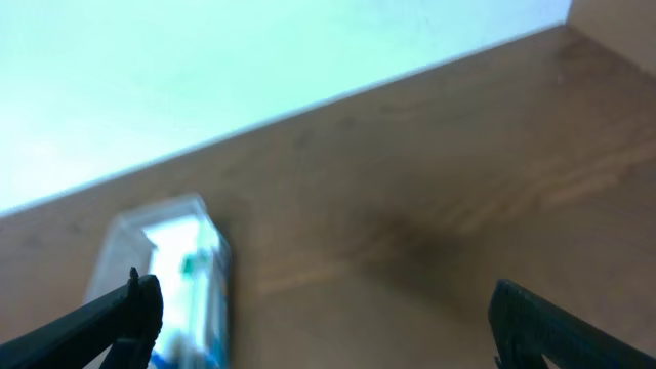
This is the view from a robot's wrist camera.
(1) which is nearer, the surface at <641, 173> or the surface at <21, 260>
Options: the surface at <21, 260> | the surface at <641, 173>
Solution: the surface at <641, 173>
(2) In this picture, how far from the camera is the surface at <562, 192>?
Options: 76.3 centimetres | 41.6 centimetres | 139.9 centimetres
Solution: 41.6 centimetres
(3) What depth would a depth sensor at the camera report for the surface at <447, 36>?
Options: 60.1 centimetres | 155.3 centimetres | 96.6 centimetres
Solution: 60.1 centimetres
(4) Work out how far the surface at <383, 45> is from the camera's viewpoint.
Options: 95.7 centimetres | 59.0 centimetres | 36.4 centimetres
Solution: 59.0 centimetres
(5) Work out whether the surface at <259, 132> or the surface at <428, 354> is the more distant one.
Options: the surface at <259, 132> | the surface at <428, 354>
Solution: the surface at <259, 132>
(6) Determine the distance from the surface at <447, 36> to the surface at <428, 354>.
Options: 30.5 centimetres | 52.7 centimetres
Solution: 52.7 centimetres
